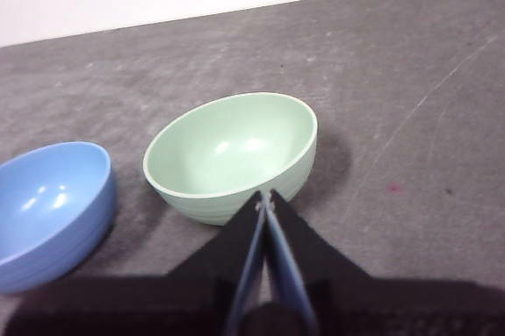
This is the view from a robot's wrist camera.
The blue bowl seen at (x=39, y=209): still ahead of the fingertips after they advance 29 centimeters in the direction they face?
no
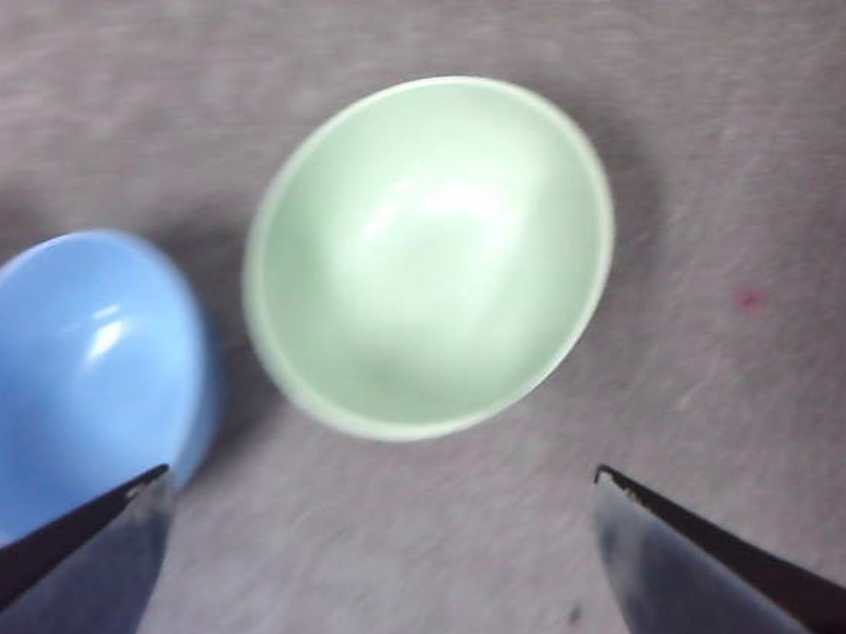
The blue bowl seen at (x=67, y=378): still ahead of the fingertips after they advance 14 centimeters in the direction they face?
yes
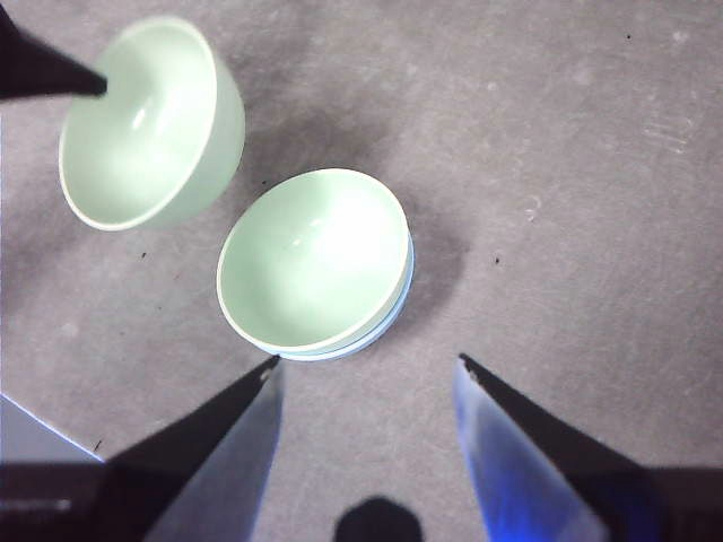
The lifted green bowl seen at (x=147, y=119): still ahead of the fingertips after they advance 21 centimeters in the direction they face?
yes
